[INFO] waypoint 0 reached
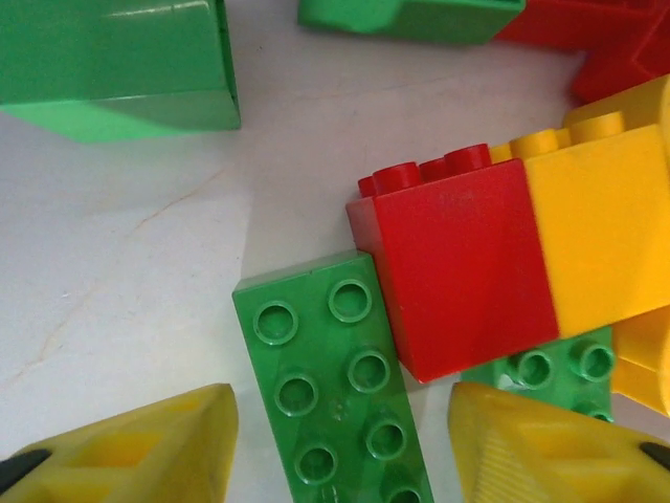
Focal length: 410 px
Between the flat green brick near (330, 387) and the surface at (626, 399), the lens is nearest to the flat green brick near (330, 387).
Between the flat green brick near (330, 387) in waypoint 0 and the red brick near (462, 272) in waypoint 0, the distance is 3.8 cm.
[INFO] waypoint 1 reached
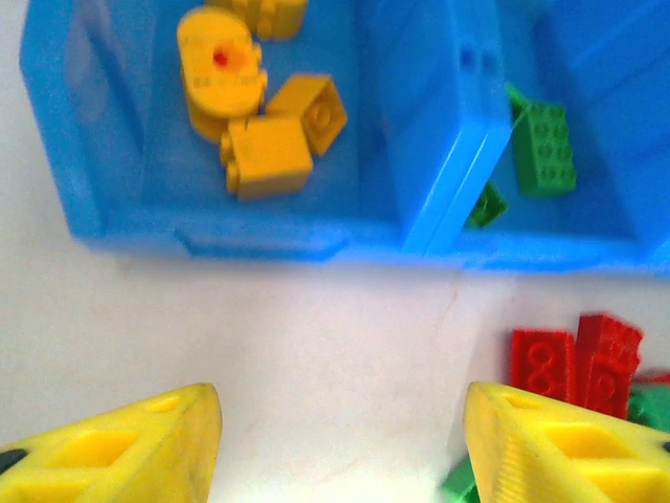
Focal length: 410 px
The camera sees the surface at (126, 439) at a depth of 7.2 cm.
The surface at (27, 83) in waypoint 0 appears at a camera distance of 6.8 cm.
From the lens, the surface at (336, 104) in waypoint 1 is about 24.3 cm away.
